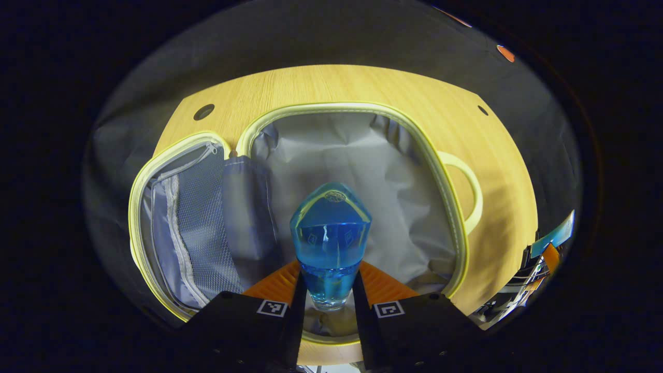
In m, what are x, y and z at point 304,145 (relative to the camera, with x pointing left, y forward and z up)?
(0.037, 0.229, 0.072)

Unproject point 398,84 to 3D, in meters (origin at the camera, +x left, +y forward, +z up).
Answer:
(-0.176, 0.325, 0.311)

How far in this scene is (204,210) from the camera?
156 mm

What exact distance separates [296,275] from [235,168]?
124mm

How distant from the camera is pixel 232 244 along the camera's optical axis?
0.402ft

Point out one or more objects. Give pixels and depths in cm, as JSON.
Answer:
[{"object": "blue bottle", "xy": [330, 233], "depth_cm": 8.2}, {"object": "open suitcase", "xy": [362, 171], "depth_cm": 23.0}]

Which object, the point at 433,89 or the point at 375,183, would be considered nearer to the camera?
the point at 375,183

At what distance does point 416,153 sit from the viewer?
0.196 meters

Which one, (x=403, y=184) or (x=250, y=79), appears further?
(x=250, y=79)

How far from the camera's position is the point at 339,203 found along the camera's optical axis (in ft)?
0.298

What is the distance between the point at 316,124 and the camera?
0.684 ft

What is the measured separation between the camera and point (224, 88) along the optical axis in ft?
0.911

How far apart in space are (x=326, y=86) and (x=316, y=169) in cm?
23.5

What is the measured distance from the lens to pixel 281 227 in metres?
0.189

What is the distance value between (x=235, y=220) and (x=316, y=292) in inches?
3.88

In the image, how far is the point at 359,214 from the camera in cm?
8.7

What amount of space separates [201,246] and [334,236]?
0.172 meters
